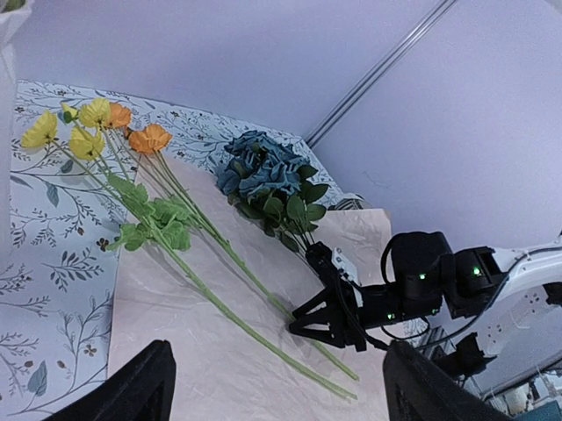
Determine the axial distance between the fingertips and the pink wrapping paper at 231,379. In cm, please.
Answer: 11.7 centimetres
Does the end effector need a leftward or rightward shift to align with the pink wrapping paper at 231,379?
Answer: left
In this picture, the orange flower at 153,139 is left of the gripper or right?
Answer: left
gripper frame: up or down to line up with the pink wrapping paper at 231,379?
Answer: down
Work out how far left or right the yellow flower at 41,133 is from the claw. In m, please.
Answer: left: 0.295 metres
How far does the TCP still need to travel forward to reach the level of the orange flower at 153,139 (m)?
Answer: 0.348 metres
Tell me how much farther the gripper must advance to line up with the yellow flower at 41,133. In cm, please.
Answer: 23.3 centimetres
